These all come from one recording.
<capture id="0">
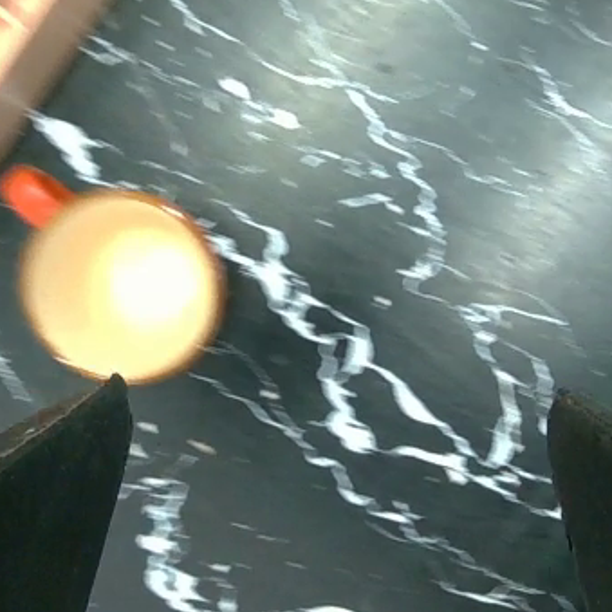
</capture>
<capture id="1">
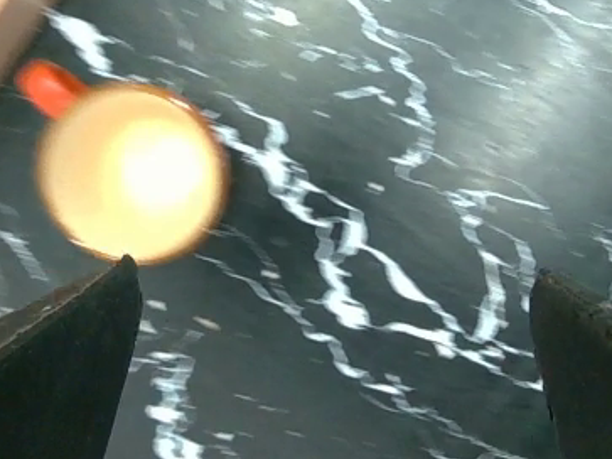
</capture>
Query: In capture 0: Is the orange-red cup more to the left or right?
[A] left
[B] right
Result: A
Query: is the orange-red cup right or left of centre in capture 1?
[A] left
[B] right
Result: A
